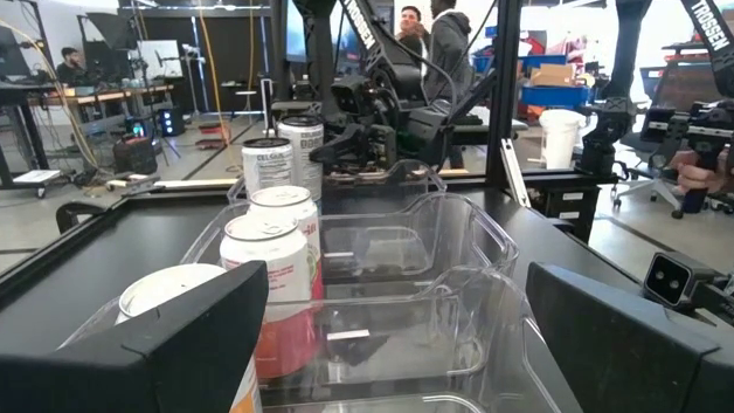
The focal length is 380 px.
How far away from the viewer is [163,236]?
0.570m

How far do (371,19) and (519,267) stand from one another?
408mm

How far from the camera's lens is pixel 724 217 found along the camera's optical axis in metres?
2.796

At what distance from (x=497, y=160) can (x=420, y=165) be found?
269mm

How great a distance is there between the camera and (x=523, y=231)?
567mm

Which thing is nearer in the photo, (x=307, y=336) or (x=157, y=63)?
(x=307, y=336)

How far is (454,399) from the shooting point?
0.276m

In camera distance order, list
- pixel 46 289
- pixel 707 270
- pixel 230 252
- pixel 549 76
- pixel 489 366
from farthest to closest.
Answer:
1. pixel 549 76
2. pixel 46 289
3. pixel 707 270
4. pixel 489 366
5. pixel 230 252

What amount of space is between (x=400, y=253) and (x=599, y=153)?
588 mm

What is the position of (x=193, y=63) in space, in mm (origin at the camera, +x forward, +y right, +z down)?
(3740, -1707, -1402)

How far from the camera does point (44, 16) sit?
318.9 centimetres

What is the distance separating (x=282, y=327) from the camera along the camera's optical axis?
271 millimetres

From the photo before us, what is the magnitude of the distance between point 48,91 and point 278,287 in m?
4.251

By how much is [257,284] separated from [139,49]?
14.156 feet

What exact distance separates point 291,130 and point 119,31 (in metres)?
3.865

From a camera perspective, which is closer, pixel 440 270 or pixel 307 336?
pixel 307 336

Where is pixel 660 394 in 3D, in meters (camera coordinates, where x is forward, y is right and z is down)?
(0.064, 0.051, 0.033)

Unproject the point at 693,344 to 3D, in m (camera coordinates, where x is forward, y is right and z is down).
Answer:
(0.059, 0.052, 0.022)

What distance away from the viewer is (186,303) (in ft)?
0.246

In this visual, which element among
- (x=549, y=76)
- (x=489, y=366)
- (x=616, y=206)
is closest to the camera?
(x=489, y=366)

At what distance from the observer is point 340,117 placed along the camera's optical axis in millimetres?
530

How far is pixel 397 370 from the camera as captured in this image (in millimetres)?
302

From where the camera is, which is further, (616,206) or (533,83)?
(533,83)
